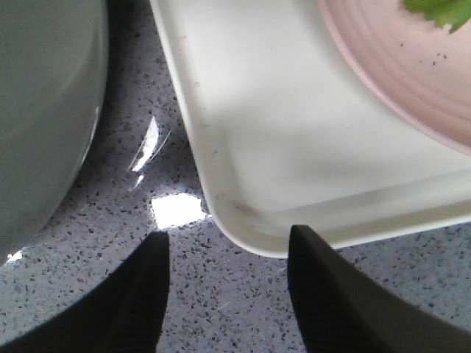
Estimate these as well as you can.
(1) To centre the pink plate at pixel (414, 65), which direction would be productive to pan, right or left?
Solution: right
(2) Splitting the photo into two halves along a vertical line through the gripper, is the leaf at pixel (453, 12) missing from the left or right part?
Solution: left
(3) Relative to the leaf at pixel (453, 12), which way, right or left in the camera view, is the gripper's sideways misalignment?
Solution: left
